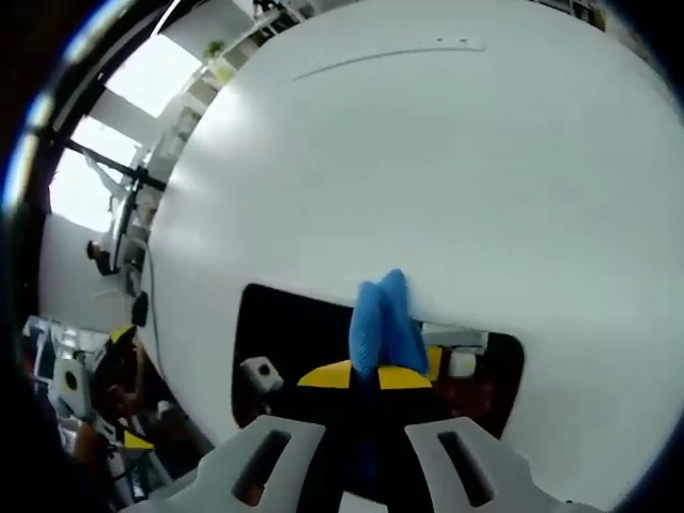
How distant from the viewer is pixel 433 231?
14.4 centimetres

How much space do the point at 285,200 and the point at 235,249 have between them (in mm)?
81

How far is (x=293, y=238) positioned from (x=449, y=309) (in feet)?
0.450

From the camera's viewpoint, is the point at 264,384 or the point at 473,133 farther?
the point at 264,384

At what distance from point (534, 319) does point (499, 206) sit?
7.8 centimetres

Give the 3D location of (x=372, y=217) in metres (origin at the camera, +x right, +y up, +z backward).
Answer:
(0.015, 0.032, -0.165)

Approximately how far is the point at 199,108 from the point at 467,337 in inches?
199.01

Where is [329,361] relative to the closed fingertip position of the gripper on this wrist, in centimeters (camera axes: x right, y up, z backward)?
(-2.8, -1.6, -2.1)

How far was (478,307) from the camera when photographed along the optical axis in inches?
4.81

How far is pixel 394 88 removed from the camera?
0.189 meters

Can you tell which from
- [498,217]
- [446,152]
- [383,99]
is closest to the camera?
[498,217]

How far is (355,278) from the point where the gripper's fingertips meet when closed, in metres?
0.055

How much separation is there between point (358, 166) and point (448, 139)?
80 mm

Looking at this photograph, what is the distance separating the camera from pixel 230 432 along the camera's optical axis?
182 millimetres

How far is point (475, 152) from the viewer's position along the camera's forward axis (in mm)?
141

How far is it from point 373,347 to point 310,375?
34 mm

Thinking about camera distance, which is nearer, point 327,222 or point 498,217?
point 498,217

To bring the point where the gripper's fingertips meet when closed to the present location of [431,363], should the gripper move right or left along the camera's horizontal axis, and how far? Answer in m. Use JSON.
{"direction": "right", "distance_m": 0.035}

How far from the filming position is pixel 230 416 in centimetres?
18.5

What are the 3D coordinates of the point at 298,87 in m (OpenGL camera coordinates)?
(-0.084, 0.271, -0.267)

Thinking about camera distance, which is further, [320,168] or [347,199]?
[320,168]

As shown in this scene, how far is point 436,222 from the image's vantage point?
14.4 centimetres

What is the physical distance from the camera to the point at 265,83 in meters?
0.334

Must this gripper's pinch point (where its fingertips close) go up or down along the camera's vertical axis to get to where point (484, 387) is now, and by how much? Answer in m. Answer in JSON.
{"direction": "down", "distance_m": 0.020}

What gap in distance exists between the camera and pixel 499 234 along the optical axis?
0.409 ft

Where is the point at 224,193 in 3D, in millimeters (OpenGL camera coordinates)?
(-176, 93, -266)

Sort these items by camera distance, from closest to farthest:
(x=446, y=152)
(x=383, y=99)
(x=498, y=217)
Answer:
(x=498, y=217) → (x=446, y=152) → (x=383, y=99)
